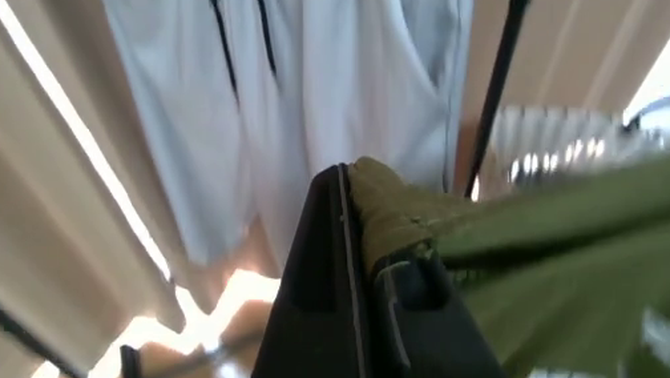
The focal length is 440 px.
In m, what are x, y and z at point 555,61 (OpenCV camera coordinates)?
(0.482, -0.279, 0.969)

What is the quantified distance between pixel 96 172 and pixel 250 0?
0.42 m

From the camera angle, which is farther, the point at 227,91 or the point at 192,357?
the point at 192,357

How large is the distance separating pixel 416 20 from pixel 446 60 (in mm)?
32

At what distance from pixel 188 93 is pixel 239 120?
3.17 inches

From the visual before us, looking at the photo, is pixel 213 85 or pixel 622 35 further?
pixel 622 35

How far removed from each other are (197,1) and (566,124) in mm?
716

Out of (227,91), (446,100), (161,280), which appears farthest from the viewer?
(161,280)

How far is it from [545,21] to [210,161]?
709mm

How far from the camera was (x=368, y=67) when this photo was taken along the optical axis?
30.2 cm

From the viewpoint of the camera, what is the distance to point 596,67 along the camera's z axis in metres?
1.06

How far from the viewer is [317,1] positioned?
289 mm

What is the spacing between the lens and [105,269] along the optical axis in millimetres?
808

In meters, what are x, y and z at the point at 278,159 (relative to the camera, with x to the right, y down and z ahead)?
(-0.060, -0.032, 0.460)

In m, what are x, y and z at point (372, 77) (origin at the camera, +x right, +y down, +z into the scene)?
(0.026, -0.078, 0.306)

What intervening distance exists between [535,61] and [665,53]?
483 mm

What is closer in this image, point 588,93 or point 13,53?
point 13,53

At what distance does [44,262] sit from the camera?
740 millimetres

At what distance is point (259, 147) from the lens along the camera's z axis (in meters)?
0.45

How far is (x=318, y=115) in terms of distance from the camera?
0.36 metres

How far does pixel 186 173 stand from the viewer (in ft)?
2.14

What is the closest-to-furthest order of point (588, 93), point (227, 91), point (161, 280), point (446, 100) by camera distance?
1. point (446, 100)
2. point (227, 91)
3. point (161, 280)
4. point (588, 93)

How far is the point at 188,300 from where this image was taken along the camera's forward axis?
0.93 metres
